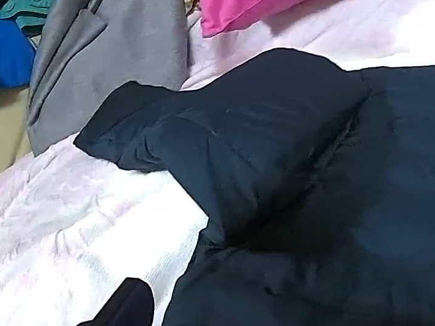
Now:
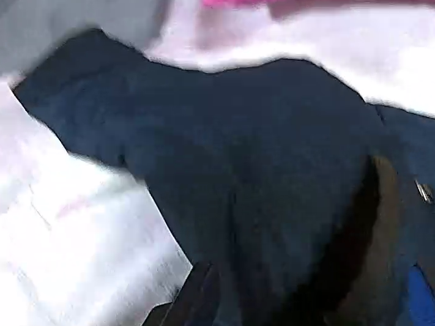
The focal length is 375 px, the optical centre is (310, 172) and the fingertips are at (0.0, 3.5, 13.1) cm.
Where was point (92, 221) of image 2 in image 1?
[144, 211]
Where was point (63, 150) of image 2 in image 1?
[119, 171]
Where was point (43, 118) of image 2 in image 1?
[100, 154]
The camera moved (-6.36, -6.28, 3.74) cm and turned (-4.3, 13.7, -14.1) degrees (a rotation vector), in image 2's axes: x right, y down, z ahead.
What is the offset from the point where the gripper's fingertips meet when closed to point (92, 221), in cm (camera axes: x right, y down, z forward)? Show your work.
Match in image 1: (144, 211)
Lens distortion: too large to triangulate
Estimated depth ≈ 20.9 cm
Right of the camera ≈ -13.9 cm
Down from the camera ≈ 3.2 cm
From the fingertips = (right, down, depth) − fingertips = (-13.9, 3.2, 20.9) − (0.0, 3.5, 13.1) = (-13.9, -0.3, 7.8) cm
Between the fingers? no
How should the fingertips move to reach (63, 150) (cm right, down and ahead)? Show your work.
Match in image 1: (119, 171)
Lens distortion: significant, but it mostly cancels in the depth
Without the rotation = (119, 171) rotated by (4.3, -13.7, 14.1) degrees = (-3, 73)
Shift in y = 73 − 150 = -77 px
Pixels from centre = 73 − 172 = -99 px
Depth = (focal length × move down − pixels from centre × move ahead) ÷ shift = (375 × (-6.28) − (-99) × 3.74) ÷ (-77) = (-2355 − (-370.26)) ÷ (-77) = -1984.74 ÷ (-77) = 25.8 cm
Right of the camera ≈ -20.2 cm
Down from the camera ≈ -1.8 cm
From the fingertips = (right, down, depth) − fingertips = (-20.2, -1.8, 25.8) − (0.0, 3.5, 13.1) = (-20.2, -5.3, 12.7) cm
Between the fingers? no
